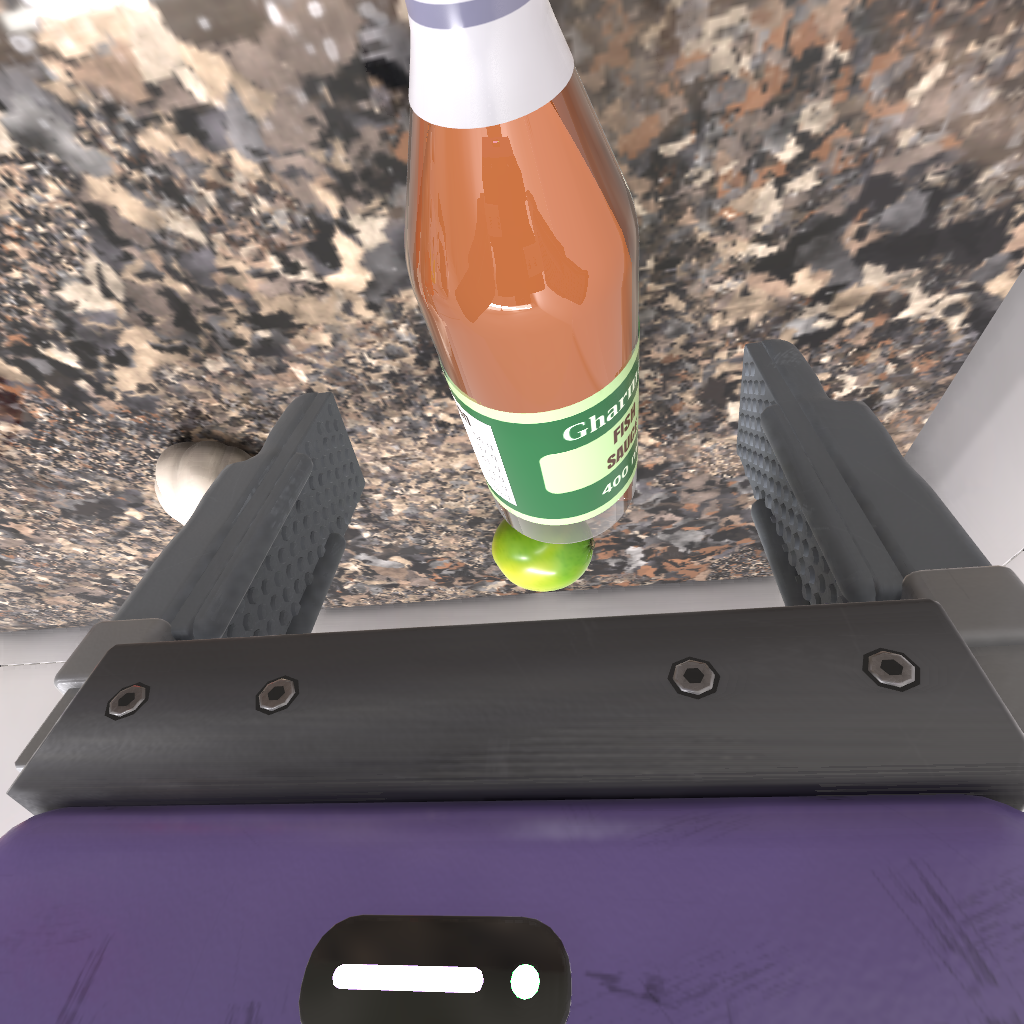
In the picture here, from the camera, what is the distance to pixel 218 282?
215 millimetres

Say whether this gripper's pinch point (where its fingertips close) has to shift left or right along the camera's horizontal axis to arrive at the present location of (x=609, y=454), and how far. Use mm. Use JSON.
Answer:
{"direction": "right", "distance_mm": 27}

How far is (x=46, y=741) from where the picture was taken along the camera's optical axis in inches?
2.62

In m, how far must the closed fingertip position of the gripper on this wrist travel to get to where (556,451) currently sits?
0.045

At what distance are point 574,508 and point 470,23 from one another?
0.488 ft

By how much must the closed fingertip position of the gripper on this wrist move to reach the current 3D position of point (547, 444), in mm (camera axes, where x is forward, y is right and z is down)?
(40, 5, 2)

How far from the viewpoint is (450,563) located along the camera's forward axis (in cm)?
42.3

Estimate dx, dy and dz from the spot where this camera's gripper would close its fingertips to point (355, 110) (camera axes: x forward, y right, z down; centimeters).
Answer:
(1.4, -4.7, -8.4)

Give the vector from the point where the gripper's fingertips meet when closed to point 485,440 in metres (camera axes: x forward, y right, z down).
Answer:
(0.051, -0.014, -0.001)

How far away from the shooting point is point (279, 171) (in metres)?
0.180

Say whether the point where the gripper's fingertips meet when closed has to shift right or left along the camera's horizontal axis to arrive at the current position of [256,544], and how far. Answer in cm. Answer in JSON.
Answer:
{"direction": "left", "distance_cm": 5.0}

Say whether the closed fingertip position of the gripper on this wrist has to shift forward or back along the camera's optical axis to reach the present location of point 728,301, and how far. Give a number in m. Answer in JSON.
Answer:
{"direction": "forward", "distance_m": 0.071}

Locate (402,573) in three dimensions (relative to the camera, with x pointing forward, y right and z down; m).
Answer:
(0.438, -0.077, 0.043)

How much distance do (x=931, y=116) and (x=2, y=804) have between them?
675 millimetres

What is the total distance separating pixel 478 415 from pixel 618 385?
0.043 meters

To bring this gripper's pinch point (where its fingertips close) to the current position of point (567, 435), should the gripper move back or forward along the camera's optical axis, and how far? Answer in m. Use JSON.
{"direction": "forward", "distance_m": 0.038}

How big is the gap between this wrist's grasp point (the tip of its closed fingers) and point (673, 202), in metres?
0.091

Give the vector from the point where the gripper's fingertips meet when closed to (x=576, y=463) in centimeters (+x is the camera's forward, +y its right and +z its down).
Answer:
(5.2, 1.5, 0.7)

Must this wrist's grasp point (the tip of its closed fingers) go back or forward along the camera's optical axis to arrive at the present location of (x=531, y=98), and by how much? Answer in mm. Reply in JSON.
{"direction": "back", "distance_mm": 32}

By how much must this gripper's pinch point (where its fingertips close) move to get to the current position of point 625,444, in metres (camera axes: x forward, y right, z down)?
(0.063, 0.033, -0.001)
